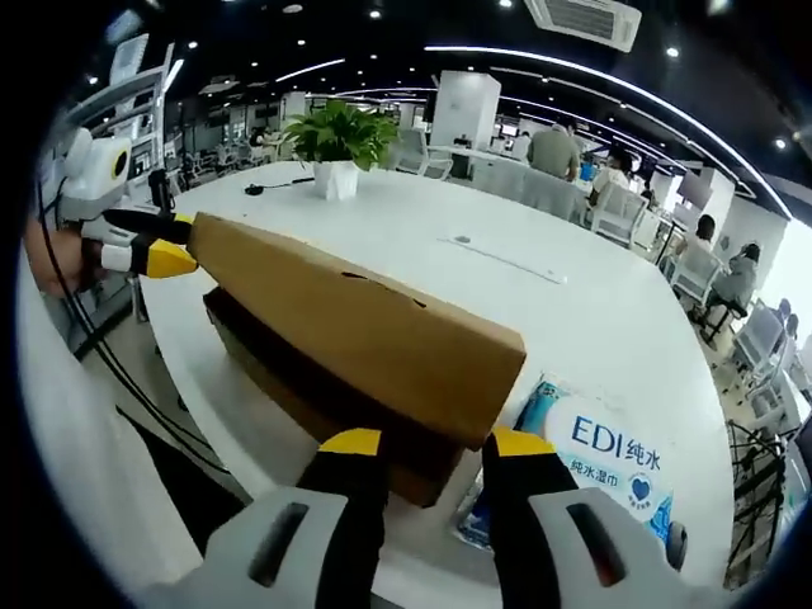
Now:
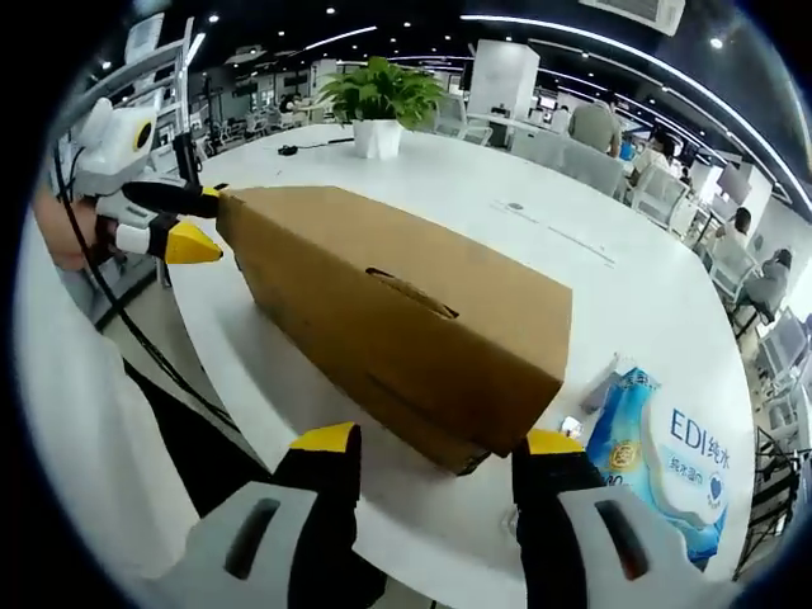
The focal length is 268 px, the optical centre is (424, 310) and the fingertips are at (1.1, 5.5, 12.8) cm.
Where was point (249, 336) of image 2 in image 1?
[222, 387]
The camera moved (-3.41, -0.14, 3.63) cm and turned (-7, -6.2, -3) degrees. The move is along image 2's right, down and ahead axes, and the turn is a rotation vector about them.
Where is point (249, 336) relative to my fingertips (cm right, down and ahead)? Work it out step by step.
Match in image 1: (222, 387)
Lens distortion: too large to triangulate
Depth by eye ≈ 24.6 cm
Right of the camera ≈ -19.1 cm
Down from the camera ≈ 2.9 cm
From the fingertips = (right, down, depth) - fingertips = (-19.1, 2.9, 24.6) - (1.1, 5.5, 12.8) = (-20.2, -2.6, 11.8) cm
Between the fingers? no
